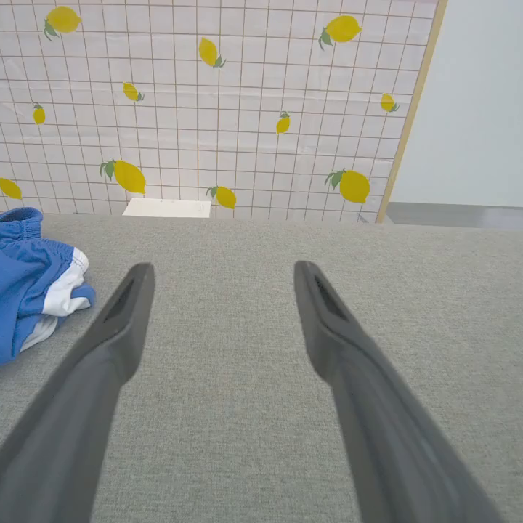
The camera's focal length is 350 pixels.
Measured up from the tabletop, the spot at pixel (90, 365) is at 14.8 cm.
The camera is 20.9 cm above the tabletop.
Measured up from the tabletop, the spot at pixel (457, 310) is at 0.0 cm.
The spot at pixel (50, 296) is 3.7 cm above the tabletop.
